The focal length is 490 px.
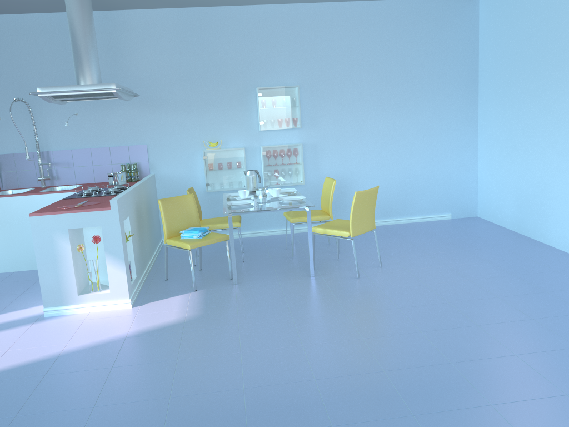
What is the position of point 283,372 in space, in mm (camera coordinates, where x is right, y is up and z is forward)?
(-4, -816, 2525)

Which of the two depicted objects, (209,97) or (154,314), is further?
(209,97)

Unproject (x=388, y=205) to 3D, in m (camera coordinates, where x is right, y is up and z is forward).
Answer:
(1.22, 0.09, 5.78)

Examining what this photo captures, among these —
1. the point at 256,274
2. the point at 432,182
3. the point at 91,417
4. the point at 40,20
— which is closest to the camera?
the point at 91,417

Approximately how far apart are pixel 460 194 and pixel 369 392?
4.10m

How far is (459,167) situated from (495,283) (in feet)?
8.13

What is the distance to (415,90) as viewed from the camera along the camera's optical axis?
5.59 meters

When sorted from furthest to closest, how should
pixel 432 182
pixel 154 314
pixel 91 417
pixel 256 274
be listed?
pixel 432 182 → pixel 256 274 → pixel 154 314 → pixel 91 417

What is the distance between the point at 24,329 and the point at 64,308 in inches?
11.5

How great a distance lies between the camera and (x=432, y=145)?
18.8 feet

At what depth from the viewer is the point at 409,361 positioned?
2.56 m

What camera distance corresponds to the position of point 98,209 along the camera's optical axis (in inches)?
136

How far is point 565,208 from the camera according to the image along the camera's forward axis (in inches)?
167

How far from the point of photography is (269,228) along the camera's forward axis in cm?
565

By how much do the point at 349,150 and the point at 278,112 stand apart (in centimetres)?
94

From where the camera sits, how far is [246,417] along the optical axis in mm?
2158

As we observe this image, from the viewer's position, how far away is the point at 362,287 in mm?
3715

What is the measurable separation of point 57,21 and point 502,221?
511cm

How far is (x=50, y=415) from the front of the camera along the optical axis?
228 centimetres

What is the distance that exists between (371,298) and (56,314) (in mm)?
2255

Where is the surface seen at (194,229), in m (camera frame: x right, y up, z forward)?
(-0.74, -0.13, 4.05)

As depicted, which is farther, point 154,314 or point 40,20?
point 40,20

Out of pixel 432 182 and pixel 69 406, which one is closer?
pixel 69 406
